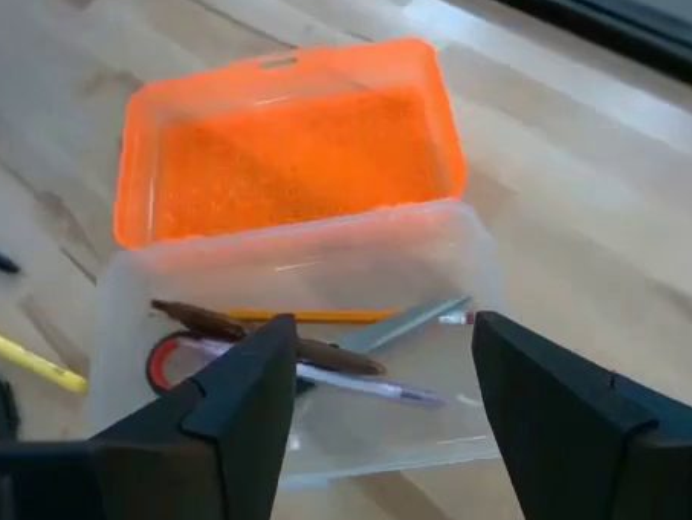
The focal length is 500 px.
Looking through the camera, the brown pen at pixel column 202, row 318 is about 29.0 centimeters away.
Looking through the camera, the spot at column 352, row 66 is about 35.0 centimeters away.
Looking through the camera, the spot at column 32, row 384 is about 29.7 centimeters away.
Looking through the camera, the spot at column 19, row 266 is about 33.4 centimeters away.
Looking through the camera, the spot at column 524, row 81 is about 35.2 centimeters away.
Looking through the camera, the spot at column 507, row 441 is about 9.4 centimeters away.
